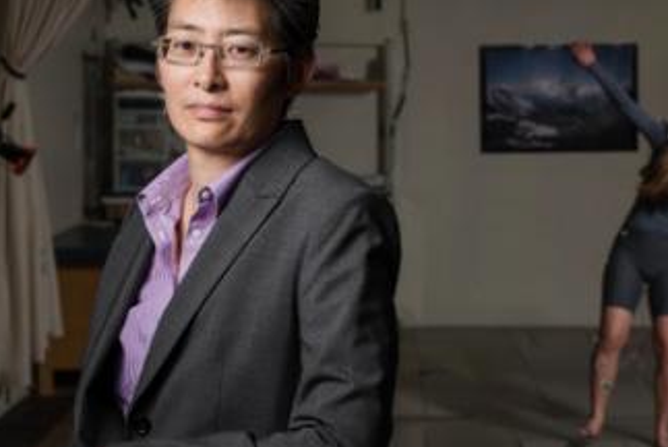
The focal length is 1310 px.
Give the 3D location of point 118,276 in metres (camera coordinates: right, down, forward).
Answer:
(-0.25, 0.06, 1.54)

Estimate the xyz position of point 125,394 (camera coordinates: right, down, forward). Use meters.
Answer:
(-0.23, 0.19, 1.50)

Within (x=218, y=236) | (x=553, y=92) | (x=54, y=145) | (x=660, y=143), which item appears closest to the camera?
(x=218, y=236)

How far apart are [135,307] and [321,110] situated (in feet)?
24.0

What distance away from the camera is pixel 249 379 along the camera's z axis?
134 centimetres

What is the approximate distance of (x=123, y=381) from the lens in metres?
1.50

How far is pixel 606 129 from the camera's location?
8692 millimetres

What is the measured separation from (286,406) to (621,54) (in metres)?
7.68

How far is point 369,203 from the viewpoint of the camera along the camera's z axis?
133cm

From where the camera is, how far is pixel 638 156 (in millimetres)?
8749

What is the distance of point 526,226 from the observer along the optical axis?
8792 mm

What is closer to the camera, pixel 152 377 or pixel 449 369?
pixel 152 377

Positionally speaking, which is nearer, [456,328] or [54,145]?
[54,145]

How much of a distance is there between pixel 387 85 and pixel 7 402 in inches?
139

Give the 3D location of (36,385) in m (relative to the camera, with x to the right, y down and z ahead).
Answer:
(-1.50, 0.82, 6.74)

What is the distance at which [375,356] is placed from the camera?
1247mm

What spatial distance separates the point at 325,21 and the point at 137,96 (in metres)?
1.34

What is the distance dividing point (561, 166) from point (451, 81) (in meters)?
0.94

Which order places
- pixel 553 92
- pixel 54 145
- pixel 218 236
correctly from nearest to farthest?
1. pixel 218 236
2. pixel 54 145
3. pixel 553 92

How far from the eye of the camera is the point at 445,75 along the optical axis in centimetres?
875

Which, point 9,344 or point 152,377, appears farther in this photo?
point 9,344

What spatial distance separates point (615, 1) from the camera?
341 inches

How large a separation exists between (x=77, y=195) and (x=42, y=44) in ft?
9.13
